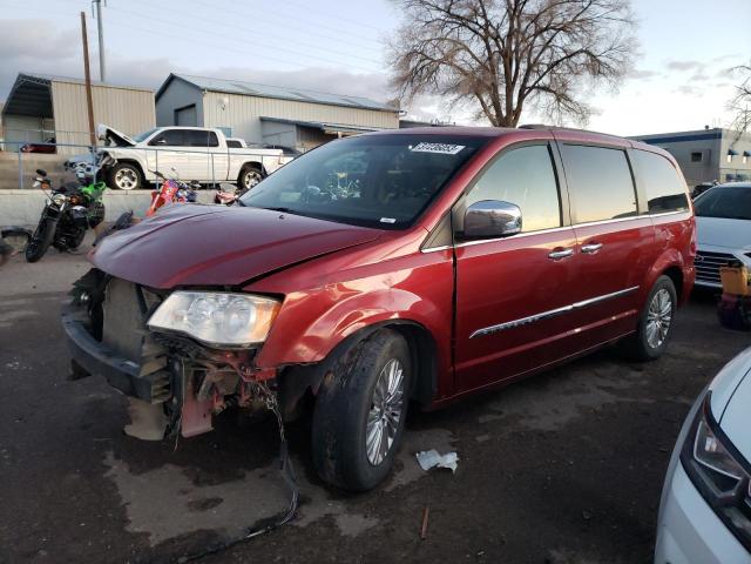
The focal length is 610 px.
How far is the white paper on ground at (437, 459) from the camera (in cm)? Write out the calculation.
Edge pixels: (415, 457), (459, 460)
True size ≈ 23.3 cm
Apparent size = √((459 − 415)² + (460 − 457)²) = 44 px
Distance from the camera = focal length × true size ÷ apparent size = 610 × 23.3 ÷ 44 = 323.0 cm
